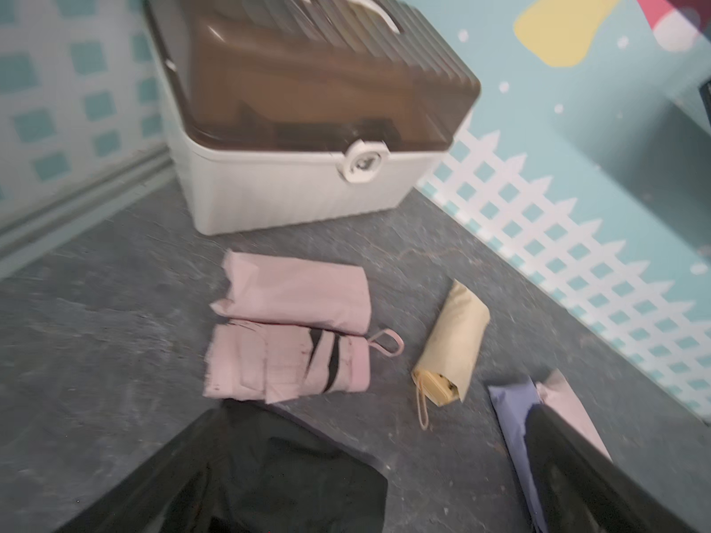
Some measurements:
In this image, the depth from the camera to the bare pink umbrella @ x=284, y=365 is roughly 273 millimetres.
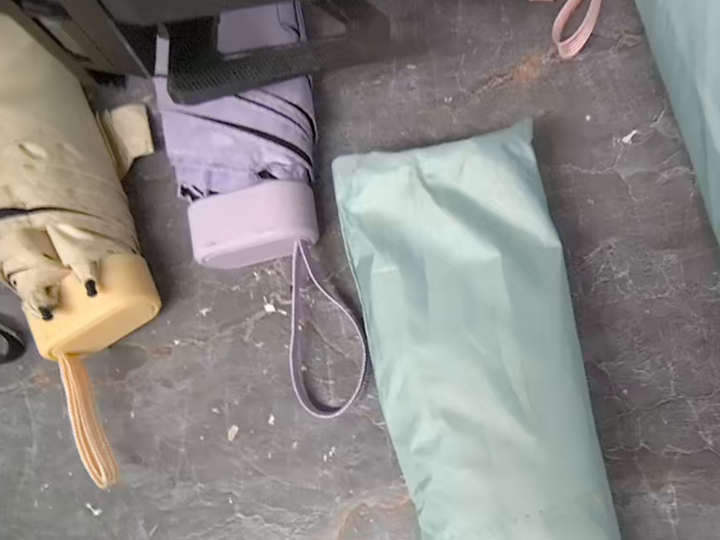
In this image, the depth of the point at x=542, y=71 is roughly 252 millimetres.
